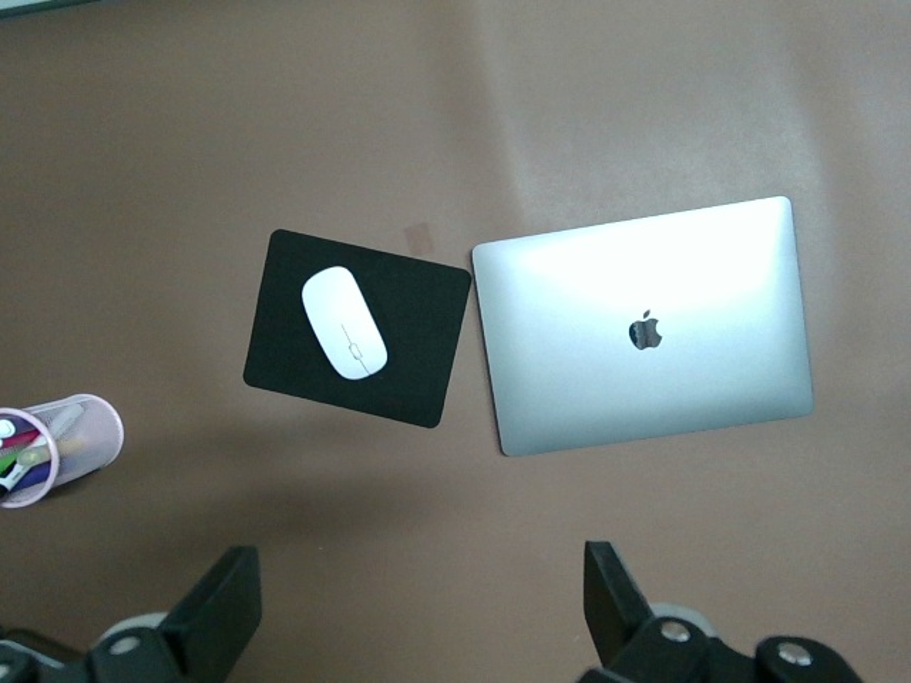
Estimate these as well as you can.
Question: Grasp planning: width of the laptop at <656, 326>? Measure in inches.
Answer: 8.2 inches

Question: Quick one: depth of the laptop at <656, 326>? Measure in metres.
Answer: 0.527 metres

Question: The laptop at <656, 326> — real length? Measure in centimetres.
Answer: 30.2 centimetres

